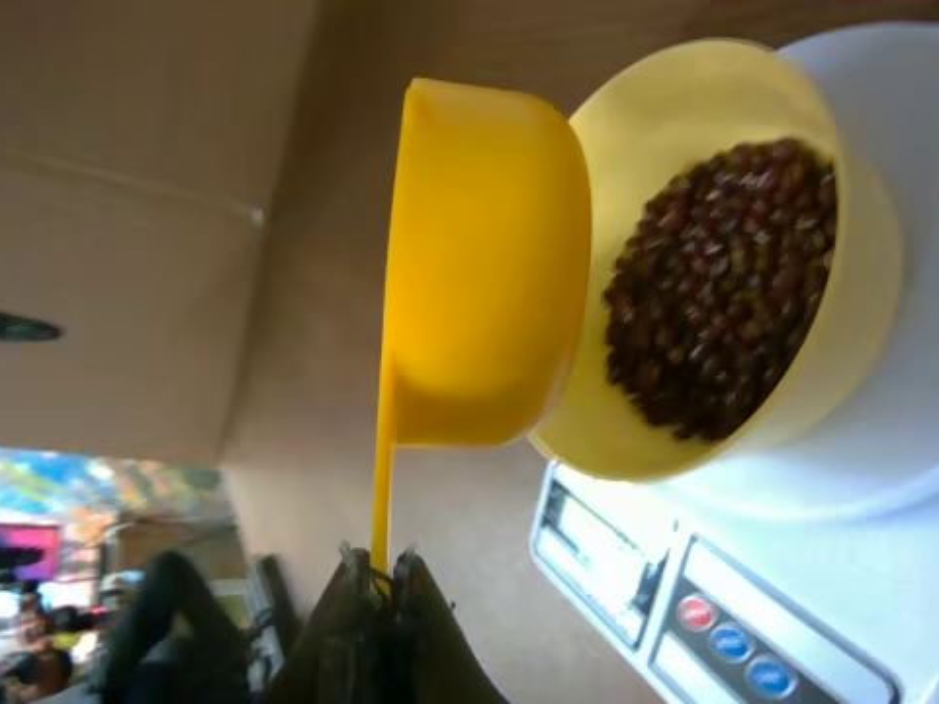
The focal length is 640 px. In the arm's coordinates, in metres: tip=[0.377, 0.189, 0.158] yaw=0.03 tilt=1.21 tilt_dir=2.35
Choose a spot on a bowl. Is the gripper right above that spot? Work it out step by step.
Bowl: pixel (713, 94)
Going straight down, the gripper lands at: (892, 579)
Gap right in the picture ~ 0.005 m (measured parallel to the ground, though from here the point appears left of the landing spot)
Gap up in the picture ~ 0.128 m
Picture right, in the arm's axes = (cos(yaw), sin(yaw)) = (cos(0.03), sin(0.03)) = (1.000, 0.030)
Picture up, in the arm's axes = (-sin(yaw), cos(yaw)) = (-0.030, 1.000)
Move = gap right * picture right + gap up * picture up = 0.005 * (1.000, 0.030) + 0.128 * (-0.030, 1.000) = (0.001, 0.128) m
Target = tip + move = (0.377, 0.189) + (0.001, 0.128) = (0.378, 0.317) m
Length of the move = sqrt(0.001**2 + 0.128**2) = 0.128 m
Lined up (within 0.02 m)? 0.128 >= 0.02, so no
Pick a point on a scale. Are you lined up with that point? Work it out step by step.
Scale: pixel (795, 575)
Going straight down, the gripper lands at: (892, 579)
Gap right in the picture ~ -0.026 m
Gap up in the picture ~ 0.001 m
Picture right, in the arm's axes = (cos(yaw), sin(yaw)) = (cos(0.03), sin(0.03)) = (1.000, 0.030)
Picture up, in the arm's axes = (-sin(yaw), cos(yaw)) = (-0.030, 1.000)
Move = gap right * picture right + gap up * picture up = -0.026 * (1.000, 0.030) + 0.001 * (-0.030, 1.000) = (-0.026, 0.000) m
Target = tip + move = (0.377, 0.189) + (-0.026, 0.000) = (0.351, 0.189) m
Length of the move = sqrt((-0.026)**2 + 0.000**2) = 0.026 m
Lined up (within 0.02 m)? 0.026 >= 0.02, so no
